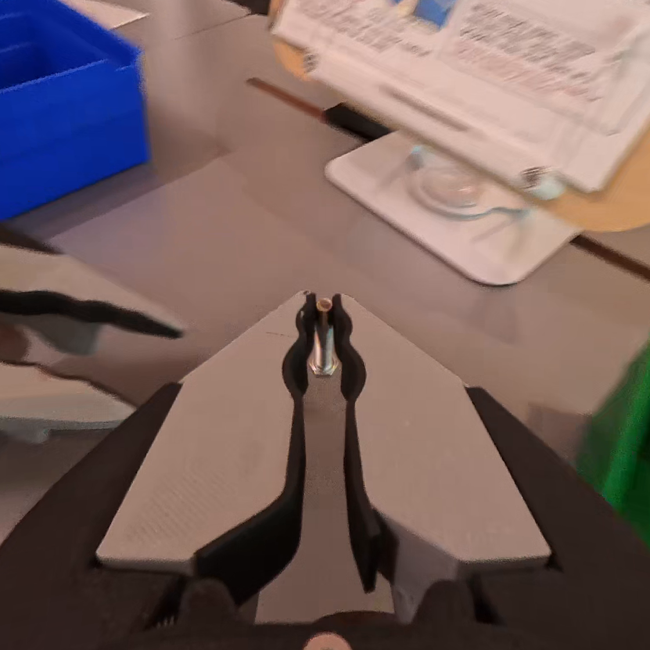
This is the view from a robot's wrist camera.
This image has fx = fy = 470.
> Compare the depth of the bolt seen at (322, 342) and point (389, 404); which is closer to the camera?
point (389, 404)
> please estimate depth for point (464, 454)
around 0.08 m
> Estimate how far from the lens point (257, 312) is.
around 0.36 m
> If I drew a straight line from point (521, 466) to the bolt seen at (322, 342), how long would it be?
around 0.07 m
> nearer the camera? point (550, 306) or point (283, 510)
point (283, 510)
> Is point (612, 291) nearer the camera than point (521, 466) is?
nope
